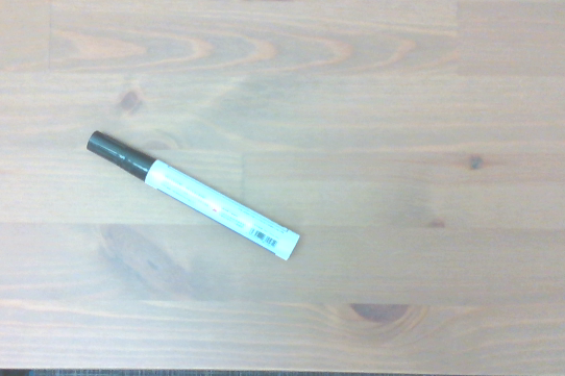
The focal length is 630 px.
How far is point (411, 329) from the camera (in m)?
0.364
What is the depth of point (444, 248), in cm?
36.6
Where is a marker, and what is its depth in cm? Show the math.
Position in the image: (193, 195)
Opposite edges: (91, 137), (294, 248)
Apparent size = sqrt((294 - 91)^2 + (248 - 137)^2) = 231 px
Actual size ≈ 13.1 cm
Distance = focal length * actual size / apparent size = 630 * 13.1 / 231 = 35.7 cm
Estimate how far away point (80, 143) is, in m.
0.372
